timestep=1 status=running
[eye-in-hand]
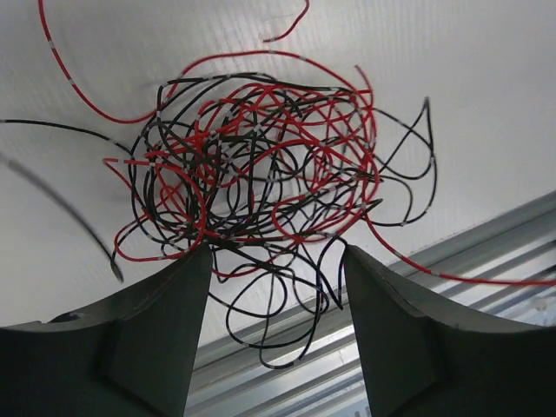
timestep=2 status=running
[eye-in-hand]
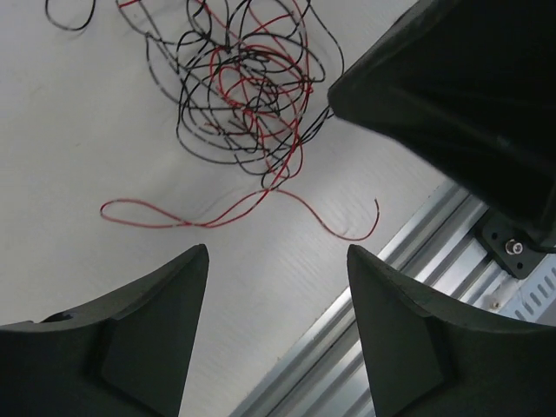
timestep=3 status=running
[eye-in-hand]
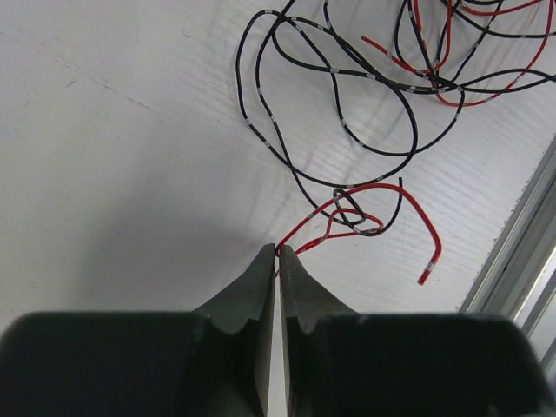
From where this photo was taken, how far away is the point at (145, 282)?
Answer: approximately 15.9cm
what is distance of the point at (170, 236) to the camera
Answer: approximately 15.6cm
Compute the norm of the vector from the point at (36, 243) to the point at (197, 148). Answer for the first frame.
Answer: approximately 10.3cm
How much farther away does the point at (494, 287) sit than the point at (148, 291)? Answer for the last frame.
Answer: approximately 4.1cm
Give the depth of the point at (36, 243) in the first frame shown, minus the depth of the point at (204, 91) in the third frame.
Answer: 3.9cm
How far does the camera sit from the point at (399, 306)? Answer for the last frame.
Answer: approximately 19.0cm
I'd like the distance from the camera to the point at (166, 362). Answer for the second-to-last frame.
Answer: approximately 9.7cm
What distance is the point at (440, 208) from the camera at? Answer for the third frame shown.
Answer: approximately 18.0cm
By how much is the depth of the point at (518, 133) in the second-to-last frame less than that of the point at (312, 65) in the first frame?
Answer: 10.0cm
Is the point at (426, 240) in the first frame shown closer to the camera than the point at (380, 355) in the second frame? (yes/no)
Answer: no
